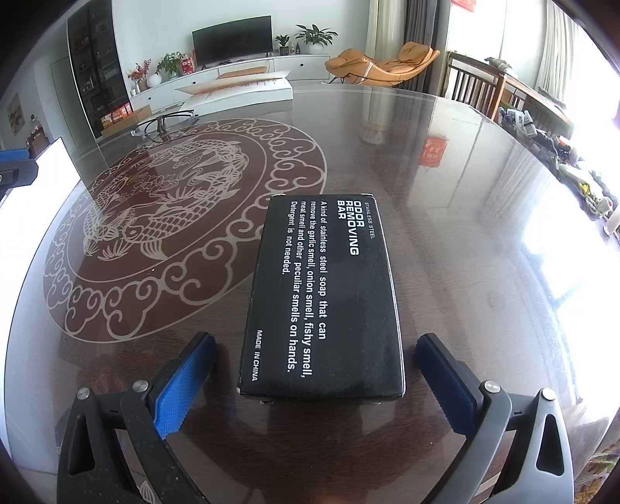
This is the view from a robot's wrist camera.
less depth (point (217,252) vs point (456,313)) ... point (456,313)
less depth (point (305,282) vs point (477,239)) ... point (305,282)
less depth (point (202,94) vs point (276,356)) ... point (276,356)
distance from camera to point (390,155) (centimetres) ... 21.8
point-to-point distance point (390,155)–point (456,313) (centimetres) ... 17.2
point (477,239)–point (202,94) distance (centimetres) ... 49.9
